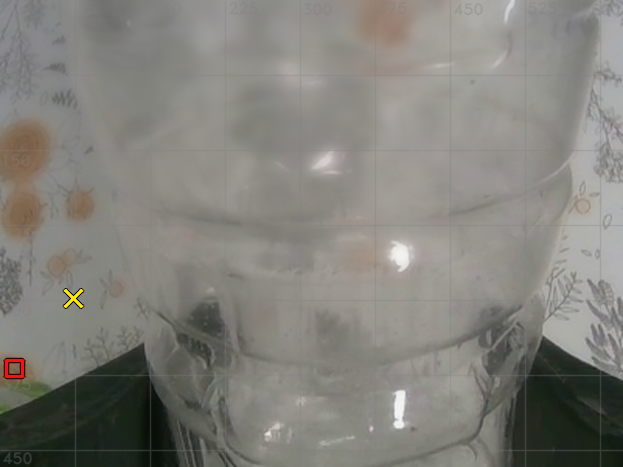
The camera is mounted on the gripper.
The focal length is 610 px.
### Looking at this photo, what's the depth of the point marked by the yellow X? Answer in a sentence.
In this image, the depth of the point marked by the yellow X is roughly 36.6 cm.

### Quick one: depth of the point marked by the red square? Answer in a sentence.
The estimated depth of the point marked by the red square from the camera is 36.6 cm.

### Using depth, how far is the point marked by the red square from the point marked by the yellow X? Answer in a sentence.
Taking depth into account, the point marked by the red square and the point marked by the yellow X are 5.4 cm apart.

